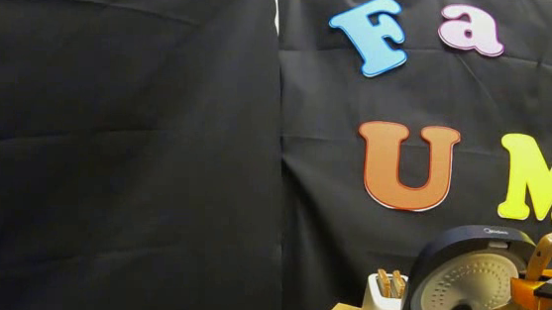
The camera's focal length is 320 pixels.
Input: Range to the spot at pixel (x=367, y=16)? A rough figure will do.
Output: Around 0.98 metres.
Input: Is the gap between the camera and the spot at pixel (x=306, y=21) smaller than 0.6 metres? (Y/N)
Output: N
